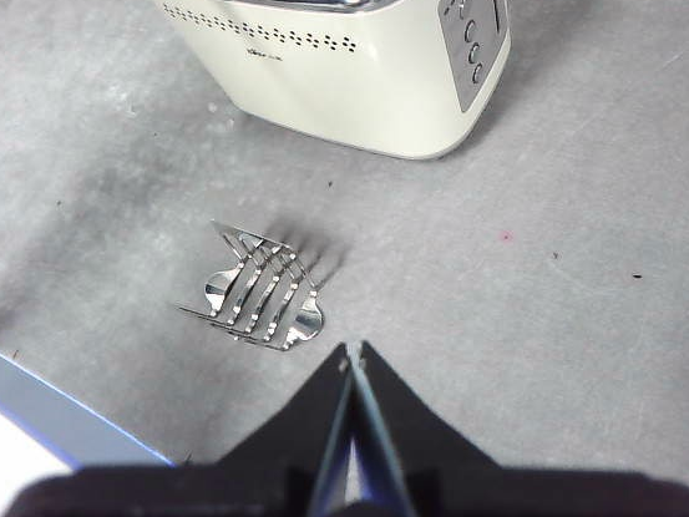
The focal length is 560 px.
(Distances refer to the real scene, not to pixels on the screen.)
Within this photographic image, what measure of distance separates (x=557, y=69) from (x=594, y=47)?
3.4 cm

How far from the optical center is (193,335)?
0.474 metres

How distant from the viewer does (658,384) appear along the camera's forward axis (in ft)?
1.140

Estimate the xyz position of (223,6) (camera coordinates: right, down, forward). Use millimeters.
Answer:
(-79, -164, 367)

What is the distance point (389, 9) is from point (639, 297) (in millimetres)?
244

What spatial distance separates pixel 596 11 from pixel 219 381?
1.430 ft

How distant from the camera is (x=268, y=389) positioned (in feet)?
1.421

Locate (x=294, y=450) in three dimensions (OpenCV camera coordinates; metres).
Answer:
(-0.007, 0.028, 0.083)

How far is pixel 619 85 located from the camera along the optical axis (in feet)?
1.424

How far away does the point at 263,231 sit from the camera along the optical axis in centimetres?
49.2

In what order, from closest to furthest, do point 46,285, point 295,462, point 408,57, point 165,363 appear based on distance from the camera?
point 295,462, point 408,57, point 165,363, point 46,285

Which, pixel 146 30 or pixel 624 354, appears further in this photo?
pixel 146 30

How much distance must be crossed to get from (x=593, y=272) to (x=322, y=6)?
0.249m

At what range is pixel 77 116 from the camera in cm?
63.5

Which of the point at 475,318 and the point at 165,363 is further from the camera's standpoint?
the point at 165,363

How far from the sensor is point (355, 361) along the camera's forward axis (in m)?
0.118

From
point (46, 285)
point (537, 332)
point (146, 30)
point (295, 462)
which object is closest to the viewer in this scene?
point (295, 462)

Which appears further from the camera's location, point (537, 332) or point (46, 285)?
point (46, 285)

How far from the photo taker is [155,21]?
66.0 cm

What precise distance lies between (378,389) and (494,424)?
0.965 feet

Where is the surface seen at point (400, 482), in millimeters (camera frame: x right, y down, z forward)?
(8, 31, 77)

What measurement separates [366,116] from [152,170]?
25.9 cm

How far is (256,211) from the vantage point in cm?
50.3
